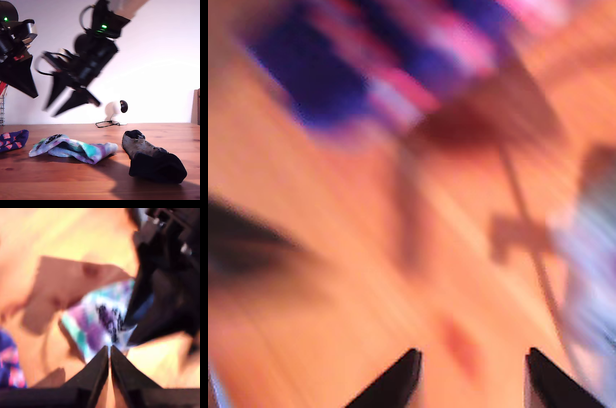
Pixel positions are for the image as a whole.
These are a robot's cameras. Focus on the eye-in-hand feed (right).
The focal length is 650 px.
depth to the point at (270, 49) (centimetres): 26.0
measured depth of the navy sock @ (426, 13) (centimetres): 23.0
viewer distance to the point at (384, 71) (centimetres): 23.7
the point at (554, 191) distance from viewpoint (centimetres): 22.5
camera-to-point at (354, 117) distance (centimetres): 24.3
nearest to cam (the point at (245, 137)|the point at (498, 198)): point at (498, 198)
camera depth of the point at (599, 189) (centimetres): 21.3
real distance the point at (554, 191) to the navy sock @ (426, 13) (centimetres): 7.6
